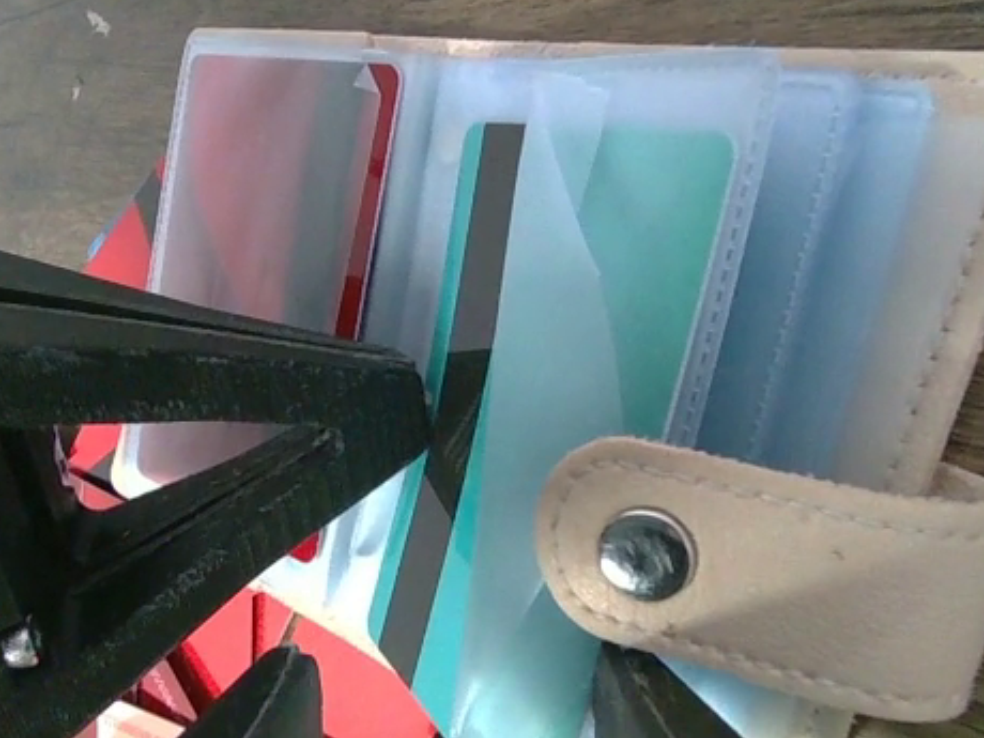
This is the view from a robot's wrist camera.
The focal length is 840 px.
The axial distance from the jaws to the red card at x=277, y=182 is 3.4 inches.
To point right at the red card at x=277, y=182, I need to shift 1.3 inches to the left and 1.6 inches up.
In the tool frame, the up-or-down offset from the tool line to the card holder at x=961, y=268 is 1.9 inches up.
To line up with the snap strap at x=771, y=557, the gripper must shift right.
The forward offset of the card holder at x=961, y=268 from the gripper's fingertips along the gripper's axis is 0.3 inches.
